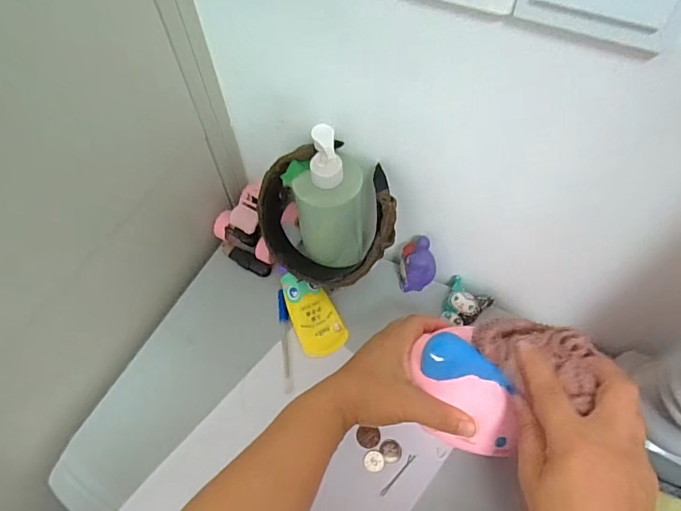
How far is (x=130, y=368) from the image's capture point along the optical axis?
0.510 m

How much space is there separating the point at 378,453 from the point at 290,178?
11.11 inches

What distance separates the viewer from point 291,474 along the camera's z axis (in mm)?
312

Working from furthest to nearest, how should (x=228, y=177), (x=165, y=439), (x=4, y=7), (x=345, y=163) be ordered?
(x=228, y=177) > (x=165, y=439) > (x=345, y=163) > (x=4, y=7)

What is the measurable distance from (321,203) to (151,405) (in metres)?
0.291

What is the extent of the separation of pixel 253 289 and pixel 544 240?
1.058 feet

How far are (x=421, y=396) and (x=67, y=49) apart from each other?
378mm

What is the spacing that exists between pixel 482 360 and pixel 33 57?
390 millimetres

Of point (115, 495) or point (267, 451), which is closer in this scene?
point (267, 451)

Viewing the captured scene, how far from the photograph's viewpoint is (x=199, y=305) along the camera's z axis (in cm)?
54.0

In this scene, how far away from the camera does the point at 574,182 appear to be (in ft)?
1.452

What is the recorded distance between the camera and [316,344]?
20.10 inches

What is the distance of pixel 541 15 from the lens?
264 mm

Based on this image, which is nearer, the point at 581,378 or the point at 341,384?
the point at 581,378

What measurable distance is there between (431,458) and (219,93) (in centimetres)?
42.2

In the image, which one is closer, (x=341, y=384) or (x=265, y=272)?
(x=341, y=384)

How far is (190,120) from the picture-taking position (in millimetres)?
456

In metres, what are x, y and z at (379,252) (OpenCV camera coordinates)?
(0.039, -0.003, 0.464)

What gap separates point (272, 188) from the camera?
0.489 m

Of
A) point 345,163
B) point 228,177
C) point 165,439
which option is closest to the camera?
point 345,163

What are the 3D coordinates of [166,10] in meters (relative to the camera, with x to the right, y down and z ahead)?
(-0.140, -0.197, 0.373)

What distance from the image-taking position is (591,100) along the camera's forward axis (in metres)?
0.412

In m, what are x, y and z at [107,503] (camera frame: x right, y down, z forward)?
(-0.237, 0.252, 0.473)
